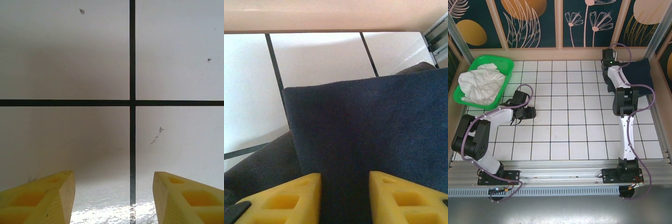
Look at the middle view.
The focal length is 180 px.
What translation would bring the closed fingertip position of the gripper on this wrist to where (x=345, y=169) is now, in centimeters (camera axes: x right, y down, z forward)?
(0.0, -0.5, 0.5)

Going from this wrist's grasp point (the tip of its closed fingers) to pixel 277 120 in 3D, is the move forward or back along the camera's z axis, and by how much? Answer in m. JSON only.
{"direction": "forward", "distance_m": 0.053}

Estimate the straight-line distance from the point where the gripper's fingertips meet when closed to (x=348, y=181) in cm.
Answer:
0.3

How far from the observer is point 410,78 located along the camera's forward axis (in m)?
0.12

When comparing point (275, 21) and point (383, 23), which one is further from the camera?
point (383, 23)

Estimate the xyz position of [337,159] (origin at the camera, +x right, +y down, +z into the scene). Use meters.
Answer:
(0.001, 0.025, 0.099)

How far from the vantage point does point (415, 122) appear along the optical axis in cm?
11.5

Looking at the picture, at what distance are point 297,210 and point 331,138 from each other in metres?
0.05

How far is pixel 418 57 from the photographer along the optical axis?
229mm

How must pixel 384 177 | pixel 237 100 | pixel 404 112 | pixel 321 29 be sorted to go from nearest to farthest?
pixel 384 177, pixel 404 112, pixel 237 100, pixel 321 29

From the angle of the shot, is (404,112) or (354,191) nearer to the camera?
(354,191)

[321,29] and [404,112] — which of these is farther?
[321,29]

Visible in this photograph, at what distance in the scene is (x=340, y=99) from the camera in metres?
0.12

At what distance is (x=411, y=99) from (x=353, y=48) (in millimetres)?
100

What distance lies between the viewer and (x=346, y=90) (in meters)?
0.12

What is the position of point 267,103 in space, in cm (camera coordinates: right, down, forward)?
(-5.4, -0.7, 14.7)

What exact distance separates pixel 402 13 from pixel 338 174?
0.657 ft

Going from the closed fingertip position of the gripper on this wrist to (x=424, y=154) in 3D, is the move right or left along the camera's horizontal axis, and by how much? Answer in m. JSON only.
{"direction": "right", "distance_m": 0.049}

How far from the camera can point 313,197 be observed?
0.231ft

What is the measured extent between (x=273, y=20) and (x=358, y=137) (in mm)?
128

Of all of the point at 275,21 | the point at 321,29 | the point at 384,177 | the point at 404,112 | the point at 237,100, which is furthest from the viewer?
the point at 321,29

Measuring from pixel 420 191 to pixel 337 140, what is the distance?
0.162 ft

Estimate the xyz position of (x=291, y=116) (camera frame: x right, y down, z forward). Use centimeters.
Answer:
(-2.6, 0.3, 10.8)

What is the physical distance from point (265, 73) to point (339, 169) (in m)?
0.10

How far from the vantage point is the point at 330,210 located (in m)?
0.09

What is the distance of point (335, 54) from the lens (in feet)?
0.60

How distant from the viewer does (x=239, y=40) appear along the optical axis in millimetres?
154
